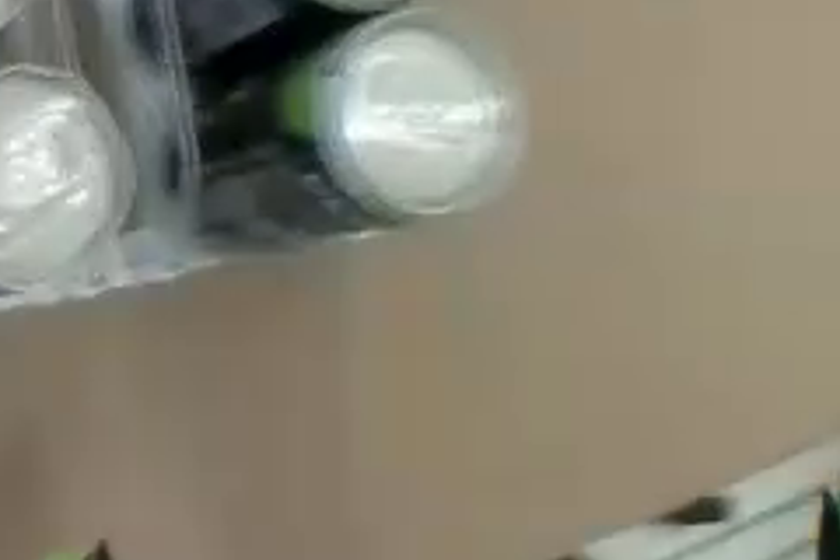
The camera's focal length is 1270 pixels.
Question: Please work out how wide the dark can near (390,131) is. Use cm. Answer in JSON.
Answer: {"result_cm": 4.8}

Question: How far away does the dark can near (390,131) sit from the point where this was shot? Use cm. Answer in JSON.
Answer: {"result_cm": 32.5}

